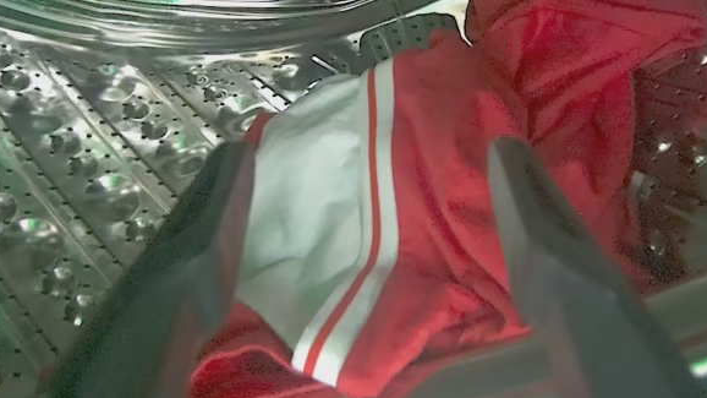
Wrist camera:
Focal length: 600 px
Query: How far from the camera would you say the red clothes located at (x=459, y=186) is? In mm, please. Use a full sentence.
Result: The estimated depth of the red clothes located at (x=459, y=186) from the camera is 220 millimeters.
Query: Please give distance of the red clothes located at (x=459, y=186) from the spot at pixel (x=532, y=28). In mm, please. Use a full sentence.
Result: Measured point to point, the red clothes located at (x=459, y=186) and the spot at pixel (x=532, y=28) are 88 millimeters apart.
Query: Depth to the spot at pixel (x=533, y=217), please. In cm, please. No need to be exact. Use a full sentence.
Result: The estimated depth of the spot at pixel (x=533, y=217) from the camera is 9 centimeters.
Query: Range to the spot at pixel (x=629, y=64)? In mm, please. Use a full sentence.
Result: From where the picture was taken, the spot at pixel (x=629, y=64) is about 247 millimeters away.
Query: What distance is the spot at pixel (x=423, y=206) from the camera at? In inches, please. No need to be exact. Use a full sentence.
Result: The spot at pixel (x=423, y=206) lies at roughly 9 inches from the camera.
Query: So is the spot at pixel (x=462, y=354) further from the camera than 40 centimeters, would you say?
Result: No.
